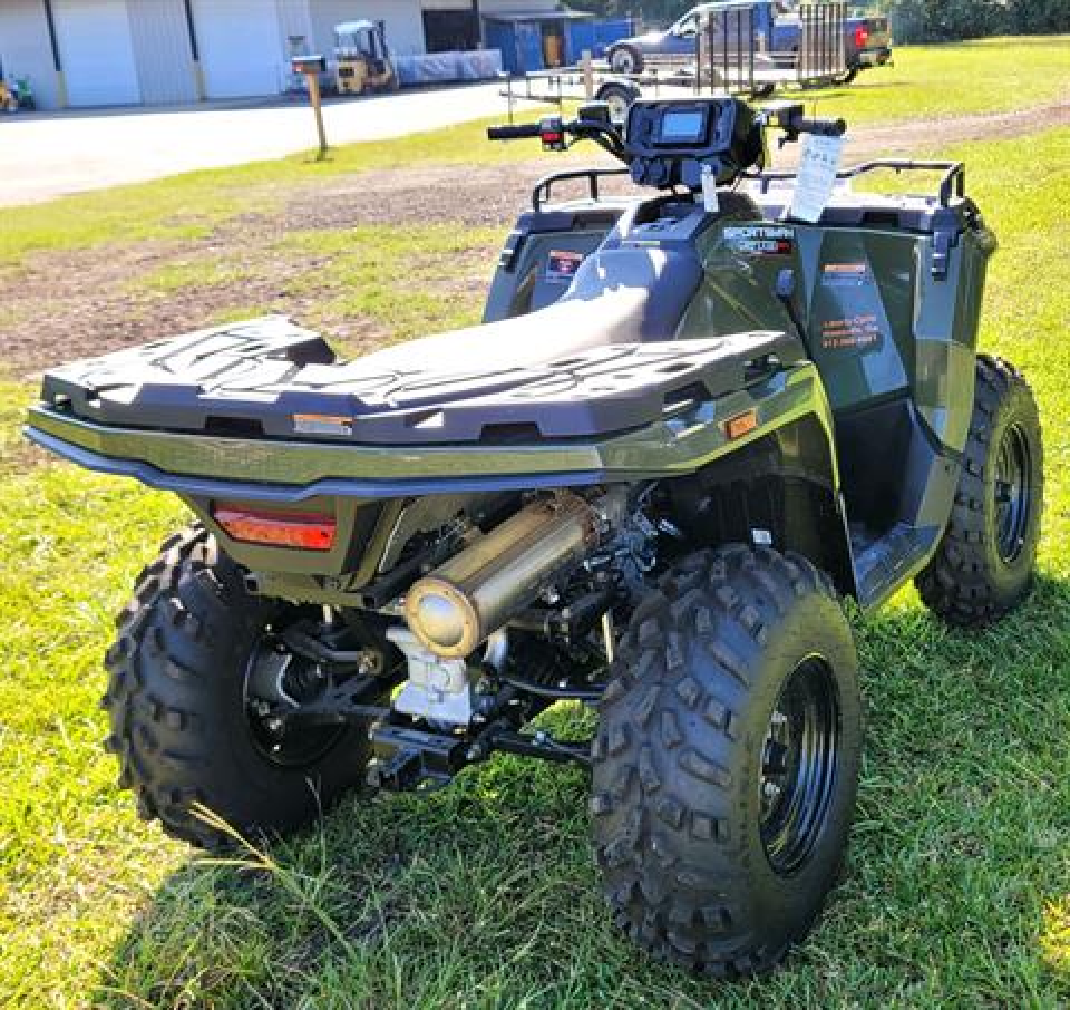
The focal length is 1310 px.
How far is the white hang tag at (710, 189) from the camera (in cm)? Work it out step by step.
Edge pixels: (707, 164), (711, 213)
Actual size ≈ 12.6 cm
Apparent size = √((711 − 707)² + (213 − 164)²) = 49 px
Depth = focal length × actual size ÷ apparent size = 1310 × 12.6 ÷ 49 = 336.9 cm
